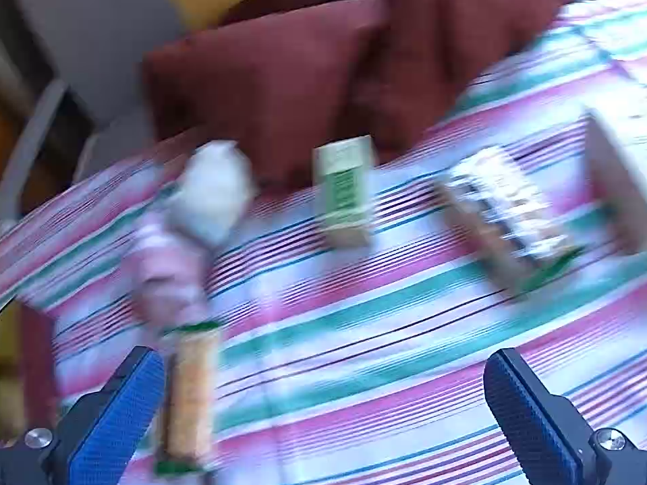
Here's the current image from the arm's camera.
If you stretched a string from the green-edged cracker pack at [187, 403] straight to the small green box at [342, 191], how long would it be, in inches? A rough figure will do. 7 inches
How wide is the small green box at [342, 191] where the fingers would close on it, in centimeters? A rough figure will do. 4 centimeters
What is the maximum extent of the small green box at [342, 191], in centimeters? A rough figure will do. 8 centimeters
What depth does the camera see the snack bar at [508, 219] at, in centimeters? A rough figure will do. 25 centimeters
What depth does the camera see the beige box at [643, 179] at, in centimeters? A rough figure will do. 19 centimeters
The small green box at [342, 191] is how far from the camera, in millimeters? 282 millimeters
